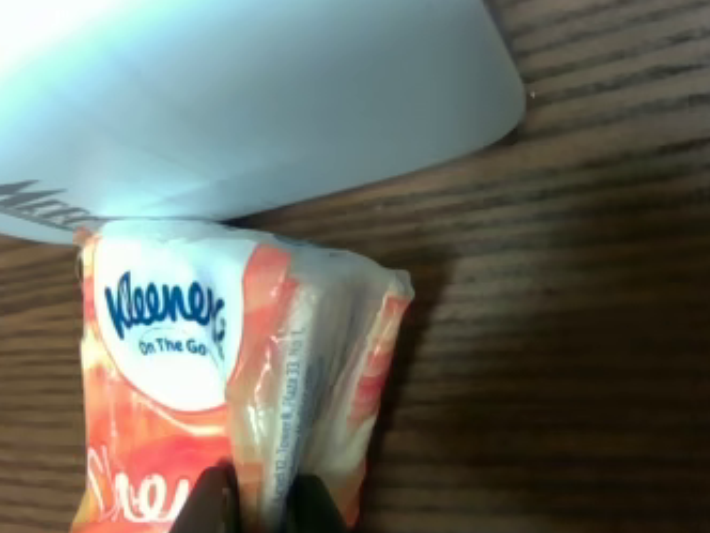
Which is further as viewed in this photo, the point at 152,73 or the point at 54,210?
the point at 54,210

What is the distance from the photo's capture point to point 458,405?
11.1cm

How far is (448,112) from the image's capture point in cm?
9.5

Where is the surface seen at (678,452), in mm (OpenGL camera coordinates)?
(44, -25, -100)

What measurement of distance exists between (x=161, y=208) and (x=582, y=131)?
0.06m

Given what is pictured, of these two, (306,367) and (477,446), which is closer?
(306,367)

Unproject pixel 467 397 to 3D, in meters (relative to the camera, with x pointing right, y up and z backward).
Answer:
(0.017, -0.020, -0.111)

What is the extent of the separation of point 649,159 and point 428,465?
0.184ft

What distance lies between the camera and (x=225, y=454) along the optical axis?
0.306 feet

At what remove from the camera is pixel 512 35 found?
0.11 metres

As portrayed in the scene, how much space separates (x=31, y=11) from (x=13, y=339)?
104mm

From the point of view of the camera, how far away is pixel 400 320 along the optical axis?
0.10m

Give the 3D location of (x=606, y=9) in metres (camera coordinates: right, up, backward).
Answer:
(0.036, 0.037, -0.103)

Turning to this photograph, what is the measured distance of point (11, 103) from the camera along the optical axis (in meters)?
0.07

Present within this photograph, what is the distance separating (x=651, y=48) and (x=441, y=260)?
42 mm

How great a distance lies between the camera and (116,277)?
10.2 cm

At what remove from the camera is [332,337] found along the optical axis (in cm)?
9.2

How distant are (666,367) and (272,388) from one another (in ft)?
0.18

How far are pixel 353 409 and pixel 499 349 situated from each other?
2.5cm

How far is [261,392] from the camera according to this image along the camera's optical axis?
0.286ft
